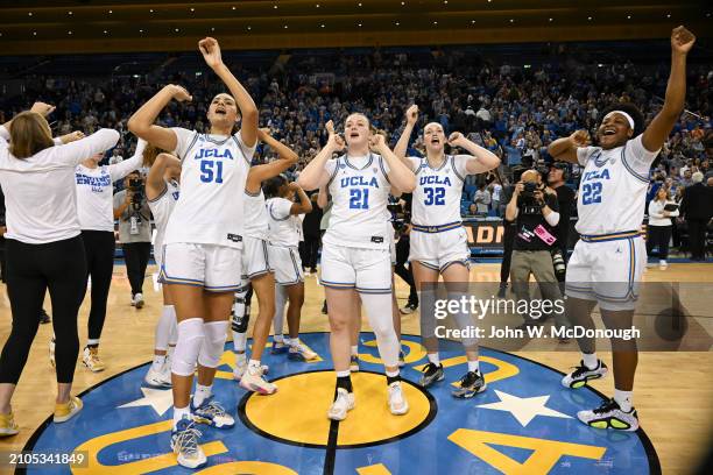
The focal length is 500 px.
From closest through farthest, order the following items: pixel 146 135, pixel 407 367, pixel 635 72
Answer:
pixel 146 135
pixel 407 367
pixel 635 72

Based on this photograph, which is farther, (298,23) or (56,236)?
(298,23)

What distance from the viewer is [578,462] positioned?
3207 millimetres

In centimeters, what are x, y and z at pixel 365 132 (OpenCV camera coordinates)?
(7, -81, 387)

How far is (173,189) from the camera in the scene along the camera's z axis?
4.78 m

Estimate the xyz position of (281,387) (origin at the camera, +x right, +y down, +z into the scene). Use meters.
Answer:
(-0.66, 1.32, 4.43)

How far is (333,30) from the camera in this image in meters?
25.2

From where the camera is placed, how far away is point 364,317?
22.4 ft

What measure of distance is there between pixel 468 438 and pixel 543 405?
886 millimetres

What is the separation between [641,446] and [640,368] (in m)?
1.70

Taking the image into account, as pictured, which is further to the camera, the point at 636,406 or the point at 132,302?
the point at 132,302

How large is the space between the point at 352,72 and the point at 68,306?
71.4ft

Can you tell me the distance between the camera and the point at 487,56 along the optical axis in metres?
24.5

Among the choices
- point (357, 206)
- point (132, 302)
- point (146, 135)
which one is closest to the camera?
point (146, 135)

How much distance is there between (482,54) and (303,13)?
8.99 meters

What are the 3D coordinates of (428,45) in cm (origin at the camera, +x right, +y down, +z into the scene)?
(366, -980, 2562)

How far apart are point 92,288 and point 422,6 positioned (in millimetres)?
20821

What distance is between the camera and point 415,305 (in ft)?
23.4

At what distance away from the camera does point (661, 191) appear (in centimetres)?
1052

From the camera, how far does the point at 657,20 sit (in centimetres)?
2341

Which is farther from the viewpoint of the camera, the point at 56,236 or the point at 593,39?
the point at 593,39

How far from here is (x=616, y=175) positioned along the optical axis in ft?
11.8

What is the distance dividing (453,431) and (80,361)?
380cm
